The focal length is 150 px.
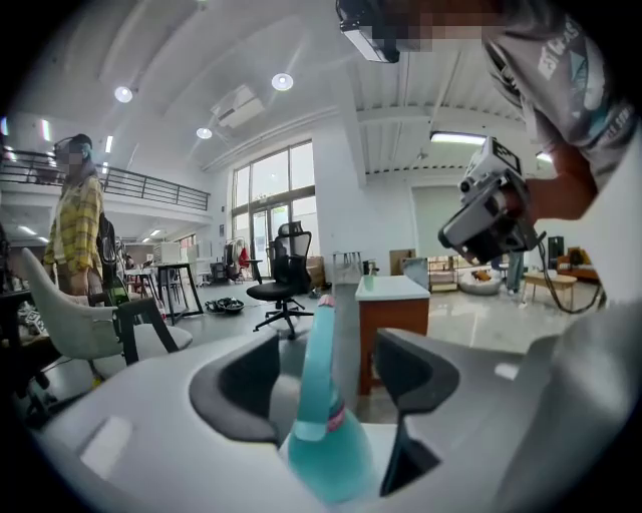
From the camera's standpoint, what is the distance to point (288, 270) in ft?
5.790

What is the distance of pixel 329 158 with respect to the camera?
3.770m

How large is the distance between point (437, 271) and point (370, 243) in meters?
1.789

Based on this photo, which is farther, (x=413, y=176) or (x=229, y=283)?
(x=229, y=283)

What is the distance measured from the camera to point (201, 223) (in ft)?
16.543

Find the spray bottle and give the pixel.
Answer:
[322, 441]

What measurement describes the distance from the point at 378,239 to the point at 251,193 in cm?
456.7

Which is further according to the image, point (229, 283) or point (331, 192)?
point (229, 283)

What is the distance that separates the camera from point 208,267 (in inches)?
180.28

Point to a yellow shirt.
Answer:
[75, 225]

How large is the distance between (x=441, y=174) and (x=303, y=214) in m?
3.892

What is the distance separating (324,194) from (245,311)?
3.267 metres

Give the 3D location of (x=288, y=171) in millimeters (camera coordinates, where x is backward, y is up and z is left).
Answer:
(-4474, 2742, 1169)

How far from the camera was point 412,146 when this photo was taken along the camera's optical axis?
7.485 feet

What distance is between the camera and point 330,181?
379.2 cm

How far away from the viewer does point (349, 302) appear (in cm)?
229.7

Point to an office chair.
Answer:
[285,281]

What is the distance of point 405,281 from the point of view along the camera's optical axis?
1.097 metres

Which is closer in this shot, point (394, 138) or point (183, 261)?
point (394, 138)

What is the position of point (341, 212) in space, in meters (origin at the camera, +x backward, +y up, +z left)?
(-3.743, 1.100, -0.433)
